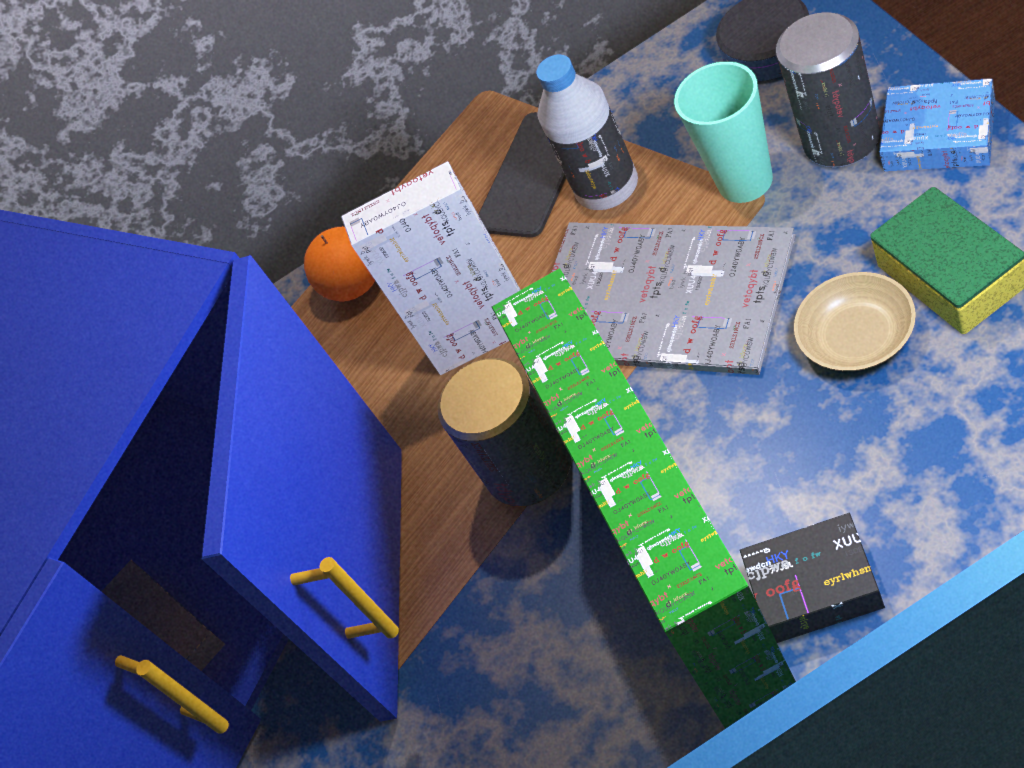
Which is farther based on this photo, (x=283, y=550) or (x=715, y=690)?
(x=283, y=550)

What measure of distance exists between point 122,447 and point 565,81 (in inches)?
19.00

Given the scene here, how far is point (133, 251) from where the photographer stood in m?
1.10

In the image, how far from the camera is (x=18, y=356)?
108.1cm

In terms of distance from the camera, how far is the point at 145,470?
1344 millimetres

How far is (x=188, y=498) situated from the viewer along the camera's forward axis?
51.49 inches

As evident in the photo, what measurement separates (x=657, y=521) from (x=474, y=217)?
0.36 metres

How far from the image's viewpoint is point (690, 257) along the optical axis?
1263mm

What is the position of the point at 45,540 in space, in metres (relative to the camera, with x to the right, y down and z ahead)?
(-0.302, 0.101, 0.972)

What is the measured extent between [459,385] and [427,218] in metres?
0.13

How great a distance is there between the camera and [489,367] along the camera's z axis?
1140 millimetres

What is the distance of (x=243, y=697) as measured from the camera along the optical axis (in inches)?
46.20

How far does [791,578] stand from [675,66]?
22.33 inches

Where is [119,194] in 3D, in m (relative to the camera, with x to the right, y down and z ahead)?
(-0.440, -0.213, 1.682)

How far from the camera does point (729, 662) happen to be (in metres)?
0.92

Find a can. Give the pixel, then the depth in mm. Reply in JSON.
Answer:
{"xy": [829, 89], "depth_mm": 1196}

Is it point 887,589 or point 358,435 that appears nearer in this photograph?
point 887,589

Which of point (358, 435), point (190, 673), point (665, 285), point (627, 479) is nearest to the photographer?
point (627, 479)
